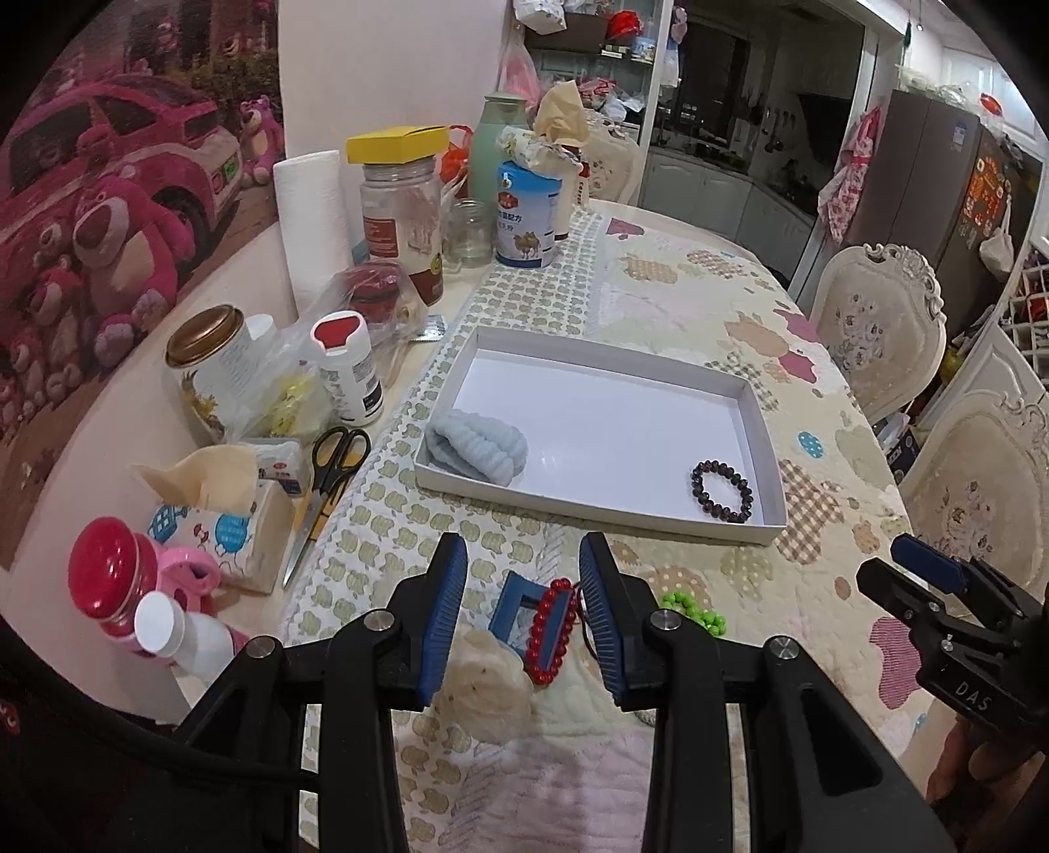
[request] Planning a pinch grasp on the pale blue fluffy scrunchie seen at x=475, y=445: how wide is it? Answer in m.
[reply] Looks like 0.053 metres.
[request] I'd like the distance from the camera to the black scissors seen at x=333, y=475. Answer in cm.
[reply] I'd estimate 33.6 centimetres.
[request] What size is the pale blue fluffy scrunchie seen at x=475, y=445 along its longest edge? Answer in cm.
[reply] 8.9 centimetres.
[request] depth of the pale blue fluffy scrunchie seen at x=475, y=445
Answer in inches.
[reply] I'd say 13.0 inches.
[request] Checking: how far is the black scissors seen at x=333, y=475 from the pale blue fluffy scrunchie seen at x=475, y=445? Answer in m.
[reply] 0.136 metres
